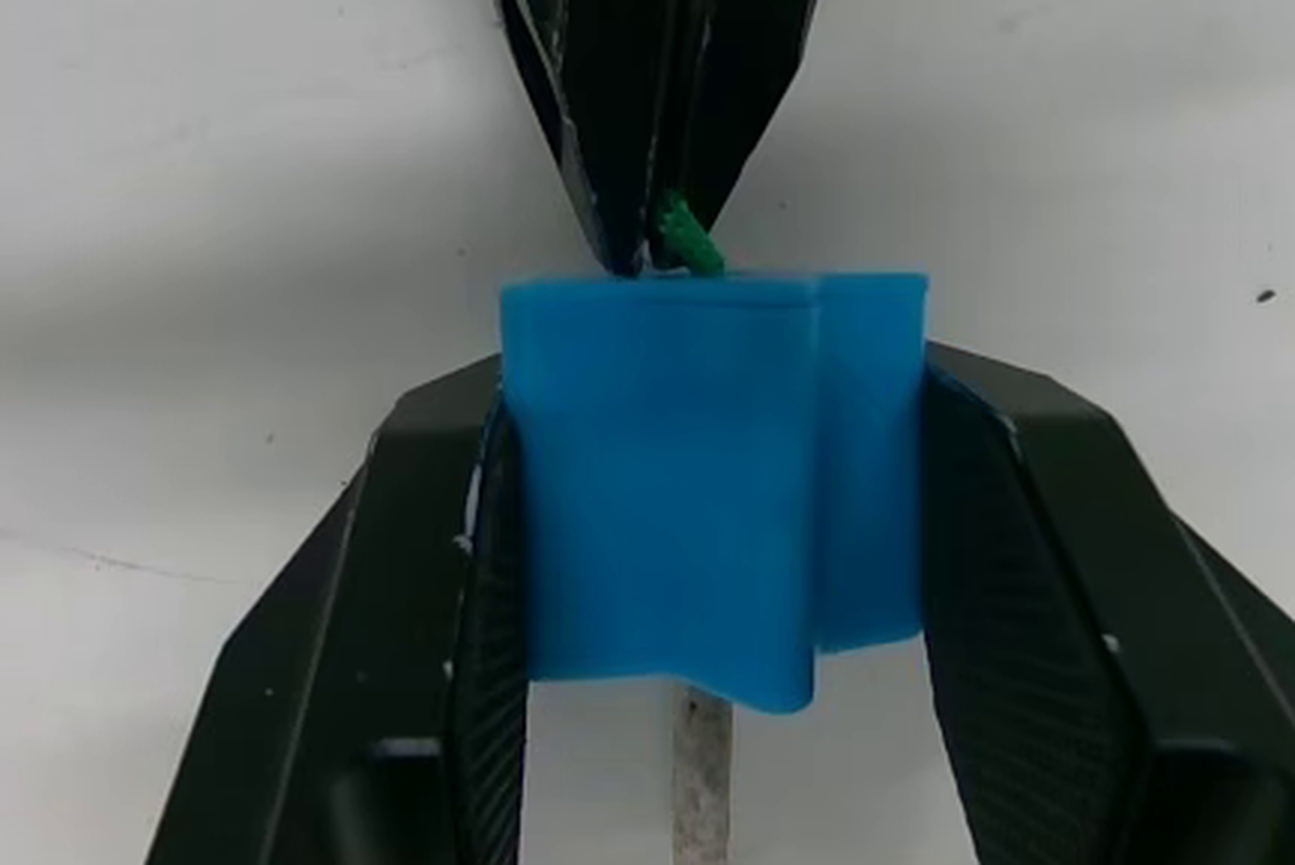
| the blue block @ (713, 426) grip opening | 3 cm |
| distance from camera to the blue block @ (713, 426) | 8 cm |
